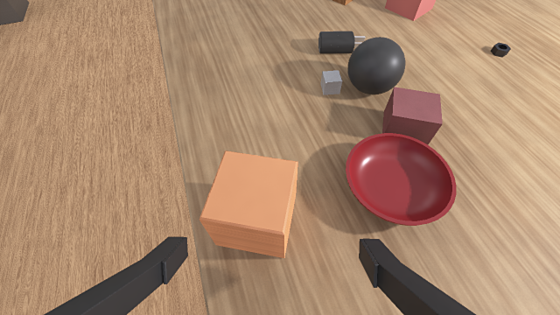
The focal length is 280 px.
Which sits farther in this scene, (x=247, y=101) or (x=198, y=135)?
(x=247, y=101)

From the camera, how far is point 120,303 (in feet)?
0.372

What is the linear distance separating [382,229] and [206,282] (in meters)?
0.140

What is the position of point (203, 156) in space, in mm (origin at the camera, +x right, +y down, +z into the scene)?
(-72, -1, 263)

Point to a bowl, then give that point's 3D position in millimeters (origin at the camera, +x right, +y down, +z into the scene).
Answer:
(401, 179), at (105, 19, 241)

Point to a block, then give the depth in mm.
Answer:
(251, 203), 176 mm

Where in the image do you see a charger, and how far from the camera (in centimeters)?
(338, 42), 33.3 centimeters

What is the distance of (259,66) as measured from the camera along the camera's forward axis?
338 mm

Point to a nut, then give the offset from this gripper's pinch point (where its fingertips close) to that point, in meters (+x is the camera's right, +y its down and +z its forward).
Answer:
[500,50], offset (0.270, -0.182, 0.171)

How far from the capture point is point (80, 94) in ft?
5.456

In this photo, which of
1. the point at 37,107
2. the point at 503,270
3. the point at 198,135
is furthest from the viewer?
the point at 37,107

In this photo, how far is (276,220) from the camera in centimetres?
17.0

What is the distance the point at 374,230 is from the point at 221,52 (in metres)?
0.277

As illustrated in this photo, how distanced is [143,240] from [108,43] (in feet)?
5.050

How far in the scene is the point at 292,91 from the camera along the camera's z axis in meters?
0.312

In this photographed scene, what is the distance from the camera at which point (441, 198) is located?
0.724 feet

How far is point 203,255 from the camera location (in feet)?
0.692

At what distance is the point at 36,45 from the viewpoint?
1958mm

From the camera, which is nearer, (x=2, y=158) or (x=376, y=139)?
(x=376, y=139)

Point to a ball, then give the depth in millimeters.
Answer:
(376, 66), 264 millimeters

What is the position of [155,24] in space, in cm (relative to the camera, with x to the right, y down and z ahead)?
(-93.1, -99.0, 208.1)
